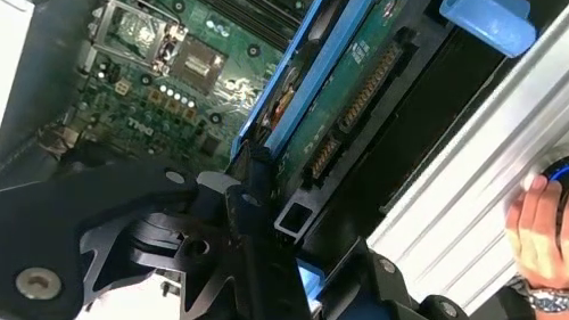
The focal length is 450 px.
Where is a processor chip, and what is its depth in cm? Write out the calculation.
Location: (199, 64)
Edge pixels: (178, 55), (217, 75)
Size in the image = sqrt((217 - 178)^2 + (75 - 55)^2) = 44 px
Physical size: about 4.0 cm
Distance = focal length * physical size / size in the image = 450 * 4.0 / 44 = 40.9 cm
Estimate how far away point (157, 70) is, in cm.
41.7
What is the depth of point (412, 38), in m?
0.110
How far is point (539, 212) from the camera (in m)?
0.447
